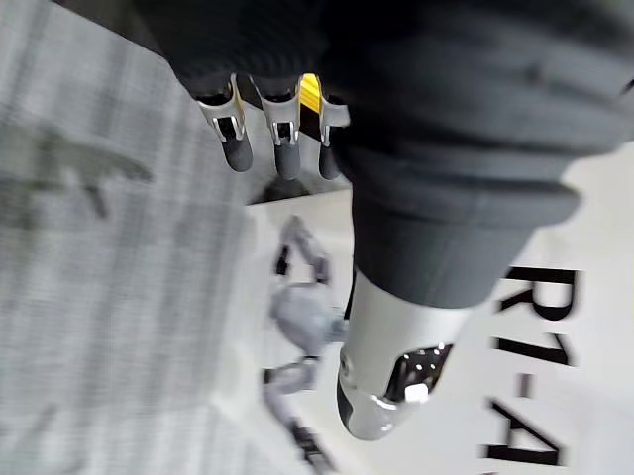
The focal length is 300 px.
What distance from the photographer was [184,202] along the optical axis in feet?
1.973

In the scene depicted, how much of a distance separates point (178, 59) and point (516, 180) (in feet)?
0.267

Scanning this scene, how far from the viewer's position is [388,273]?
0.076 meters

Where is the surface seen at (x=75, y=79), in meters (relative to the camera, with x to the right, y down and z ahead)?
(-0.410, -0.273, 0.486)

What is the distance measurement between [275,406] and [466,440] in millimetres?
291

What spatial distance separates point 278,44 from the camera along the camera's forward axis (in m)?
0.063

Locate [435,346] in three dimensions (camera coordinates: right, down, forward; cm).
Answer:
(3.4, 3.1, 9.1)

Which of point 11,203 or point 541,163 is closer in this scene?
point 541,163

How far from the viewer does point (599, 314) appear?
237 mm

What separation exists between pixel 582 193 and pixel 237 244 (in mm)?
582

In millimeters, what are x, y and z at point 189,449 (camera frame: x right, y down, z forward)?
(-276, 419, 605)

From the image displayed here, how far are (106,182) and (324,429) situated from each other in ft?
1.738

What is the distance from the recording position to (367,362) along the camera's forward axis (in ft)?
0.357

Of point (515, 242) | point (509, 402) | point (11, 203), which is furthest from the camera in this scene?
point (11, 203)

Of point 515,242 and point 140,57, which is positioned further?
point 140,57

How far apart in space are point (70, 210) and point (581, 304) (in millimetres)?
675

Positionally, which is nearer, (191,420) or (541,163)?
(541,163)

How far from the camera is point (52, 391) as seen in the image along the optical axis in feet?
1.483

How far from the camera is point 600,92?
49mm

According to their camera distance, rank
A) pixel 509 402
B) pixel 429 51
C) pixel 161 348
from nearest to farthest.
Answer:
1. pixel 429 51
2. pixel 509 402
3. pixel 161 348

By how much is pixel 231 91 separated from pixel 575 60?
0.119 metres

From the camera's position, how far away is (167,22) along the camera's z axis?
6.3cm

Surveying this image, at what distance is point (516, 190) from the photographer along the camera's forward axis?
0.057 m
